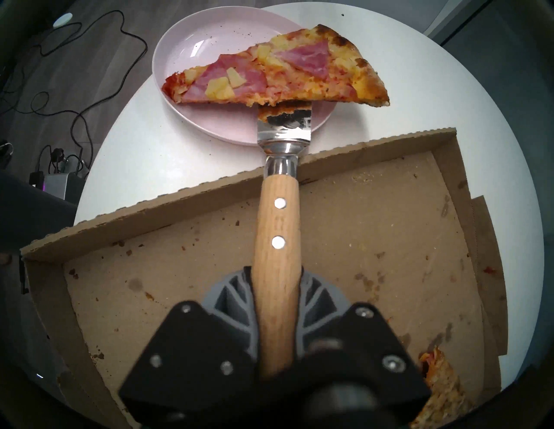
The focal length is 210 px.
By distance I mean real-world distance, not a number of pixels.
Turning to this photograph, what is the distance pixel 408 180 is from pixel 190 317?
0.818ft

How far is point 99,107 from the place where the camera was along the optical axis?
874 millimetres

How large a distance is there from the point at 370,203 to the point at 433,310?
0.141 meters

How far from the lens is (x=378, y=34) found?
10.90 inches

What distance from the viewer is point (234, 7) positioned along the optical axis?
19.7cm

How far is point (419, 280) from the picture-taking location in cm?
20.6

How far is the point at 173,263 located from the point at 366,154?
182 millimetres

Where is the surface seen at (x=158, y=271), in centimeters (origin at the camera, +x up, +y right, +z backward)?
(-4.7, -8.7, -15.1)

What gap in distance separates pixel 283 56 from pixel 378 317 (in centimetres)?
20.5

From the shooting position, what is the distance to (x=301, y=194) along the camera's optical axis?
7.47 inches

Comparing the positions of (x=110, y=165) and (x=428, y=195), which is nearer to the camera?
(x=110, y=165)

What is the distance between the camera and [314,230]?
18.6 cm

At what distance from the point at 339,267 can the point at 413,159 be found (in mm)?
162

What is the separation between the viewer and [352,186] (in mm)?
205

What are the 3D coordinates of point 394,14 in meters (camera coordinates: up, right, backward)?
(0.763, 0.473, -0.642)

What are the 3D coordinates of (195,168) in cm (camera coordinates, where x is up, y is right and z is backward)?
(3.5, -6.7, -17.7)

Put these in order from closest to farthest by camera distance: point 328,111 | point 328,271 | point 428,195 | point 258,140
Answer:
point 258,140
point 328,271
point 328,111
point 428,195

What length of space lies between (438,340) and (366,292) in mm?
124

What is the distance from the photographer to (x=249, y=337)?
68 mm

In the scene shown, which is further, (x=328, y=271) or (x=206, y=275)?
(x=328, y=271)

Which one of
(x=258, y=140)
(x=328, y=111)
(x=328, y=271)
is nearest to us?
(x=258, y=140)

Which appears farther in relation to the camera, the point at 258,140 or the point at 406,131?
the point at 406,131

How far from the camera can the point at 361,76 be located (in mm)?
170
